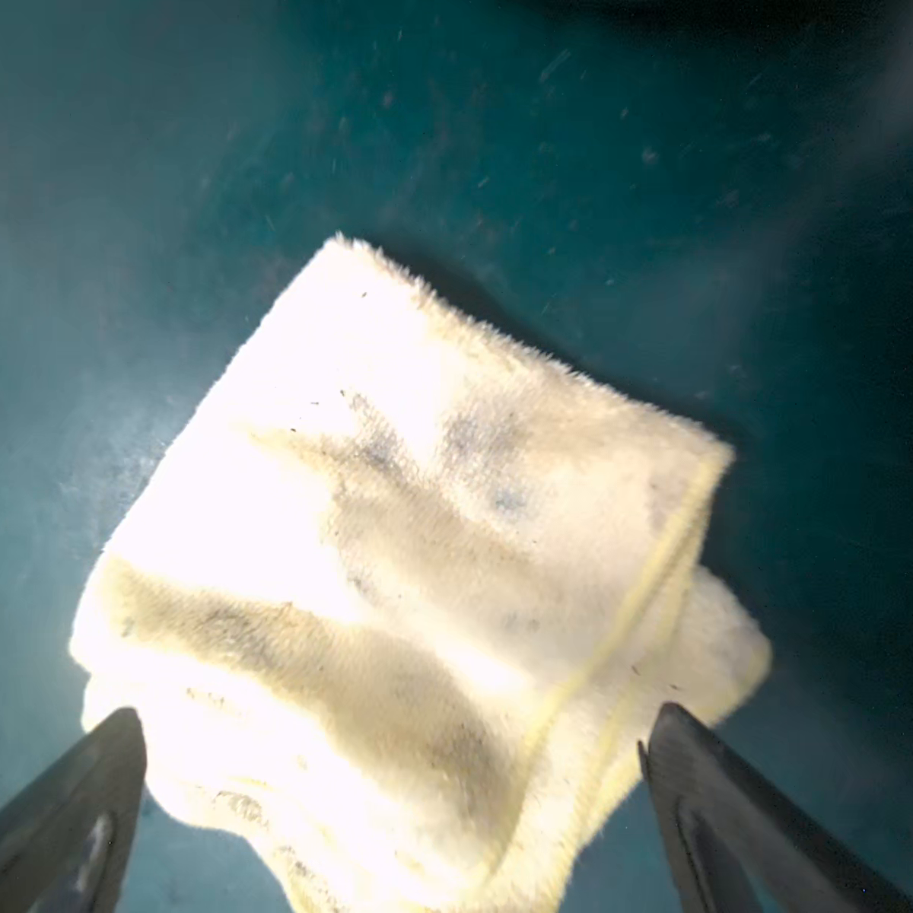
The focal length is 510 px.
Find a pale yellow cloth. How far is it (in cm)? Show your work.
Location: (401, 553)
Opposite edges: (255, 849), (599, 382)
Size in the image = sqrt((599 - 255)^2 + (849 - 382)^2) = 580 px
True size: about 16.9 cm
Distance from the camera = focal length * true size / size in the image = 510 * 16.9 / 580 = 14.9 cm
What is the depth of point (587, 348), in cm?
15.4
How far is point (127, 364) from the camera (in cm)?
17.4
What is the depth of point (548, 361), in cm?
15.3
